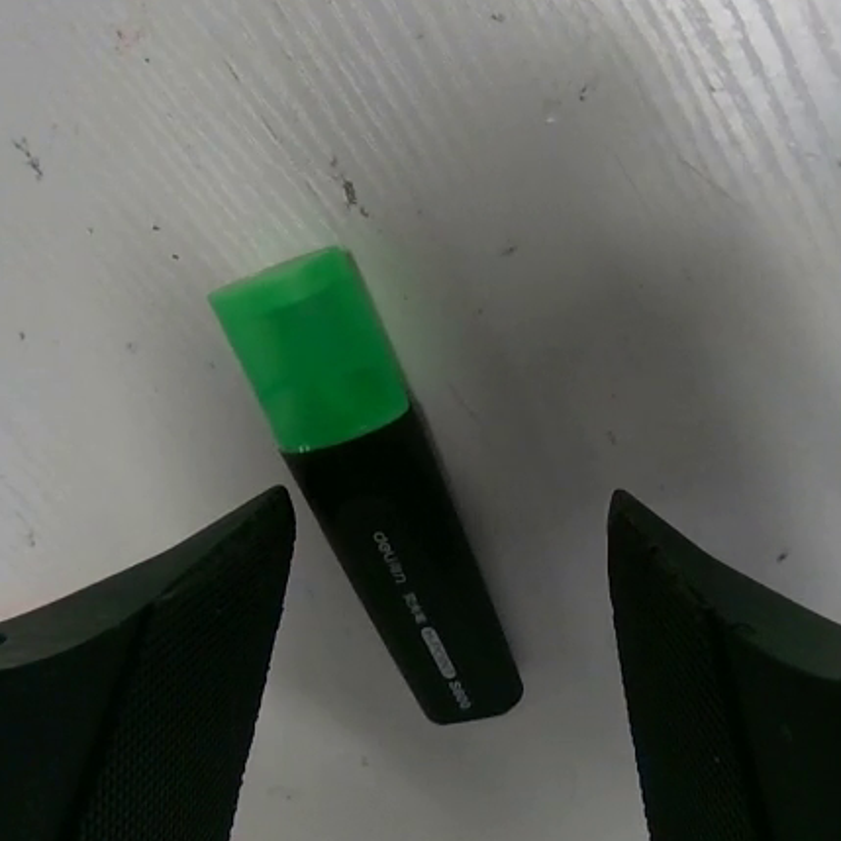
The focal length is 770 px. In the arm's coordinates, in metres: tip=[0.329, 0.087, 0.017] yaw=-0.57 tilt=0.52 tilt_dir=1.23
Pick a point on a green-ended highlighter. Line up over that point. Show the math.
Green-ended highlighter: at (365, 498)
Spot straight below the gripper: (446, 506)
Gap right in the picture: about -0.015 m
Gap up in the picture: about 0.003 m
Picture right, in the arm's axes = (cos(yaw), sin(yaw)) = (cos(-0.57), sin(-0.57)) = (0.842, -0.540)
Picture up, in the arm's axes = (-sin(yaw), cos(yaw)) = (0.540, 0.842)
Move = gap right * picture right + gap up * picture up = -0.015 * (0.842, -0.540) + 0.003 * (0.540, 0.842) = (-0.011, 0.011) m
New position = tip + move = (0.329, 0.087) + (-0.011, 0.011) = (0.318, 0.098) m
Distance to move = sqrt((-0.011)^2 + 0.011^2) = 0.016 m
Lined up to begin with (within 0.02 m)? 0.016 < 0.02, so yes
